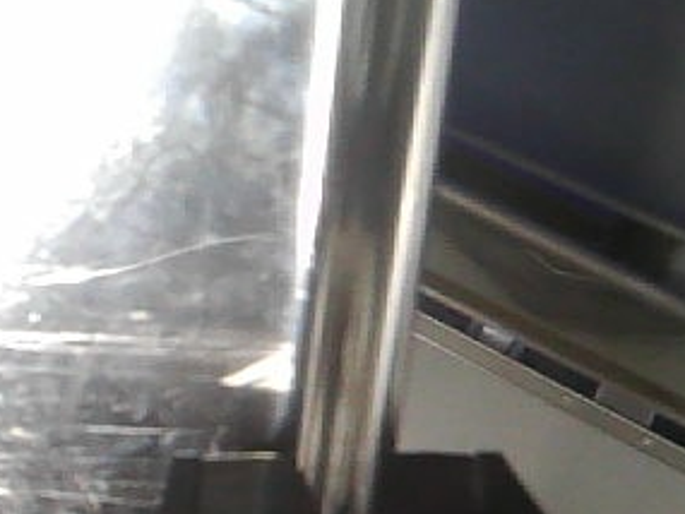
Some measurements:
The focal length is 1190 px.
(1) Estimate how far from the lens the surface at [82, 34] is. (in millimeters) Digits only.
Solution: 121
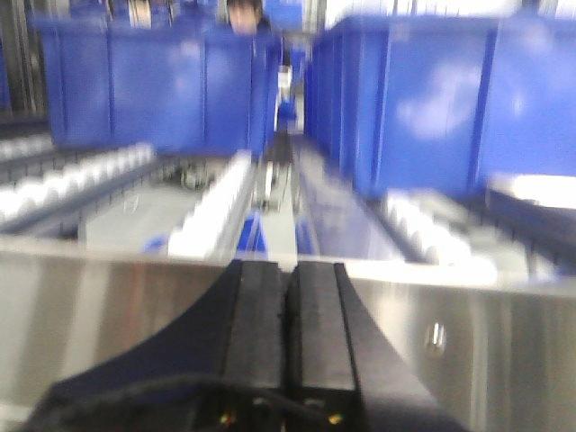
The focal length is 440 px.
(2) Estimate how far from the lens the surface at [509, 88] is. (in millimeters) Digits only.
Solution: 406
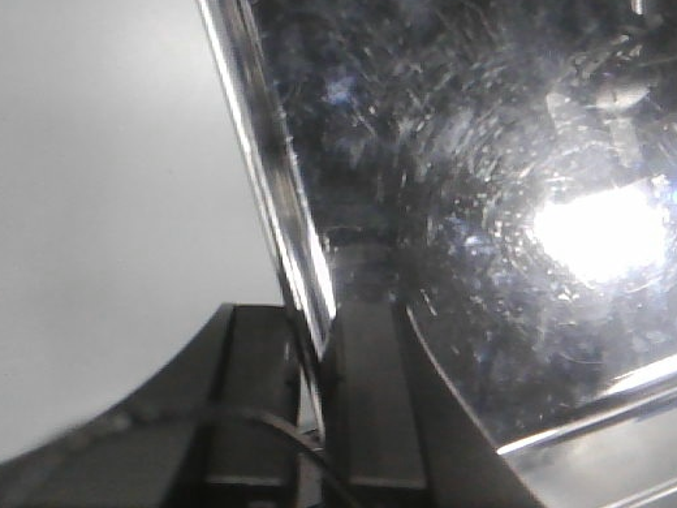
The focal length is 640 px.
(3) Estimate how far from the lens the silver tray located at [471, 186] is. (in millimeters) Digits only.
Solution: 155
